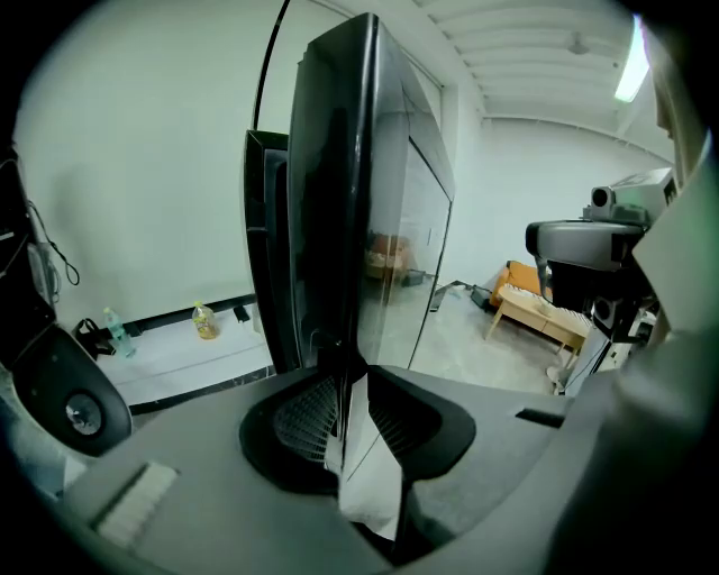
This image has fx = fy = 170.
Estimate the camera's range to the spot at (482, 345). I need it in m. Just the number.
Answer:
1.32
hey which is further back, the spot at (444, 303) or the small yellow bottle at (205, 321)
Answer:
spot at (444, 303)
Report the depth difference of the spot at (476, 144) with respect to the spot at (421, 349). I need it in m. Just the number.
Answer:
0.33
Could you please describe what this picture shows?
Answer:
A wide-angle view past a dark gripper shows a white-walled room with a tall glossy black panel in the middle, bottles on a white surface to the left, and a wooden table, orange seating and robotic equipment to the right.
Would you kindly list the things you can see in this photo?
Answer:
Bottles, a white surface, a large dark panel, a wooden table, orange seating, robotic equipment, a ceiling light
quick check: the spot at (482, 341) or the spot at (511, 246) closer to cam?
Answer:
spot at (482, 341)
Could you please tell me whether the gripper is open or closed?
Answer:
The gripper's dark fingers appear to be closed or nearly closed.
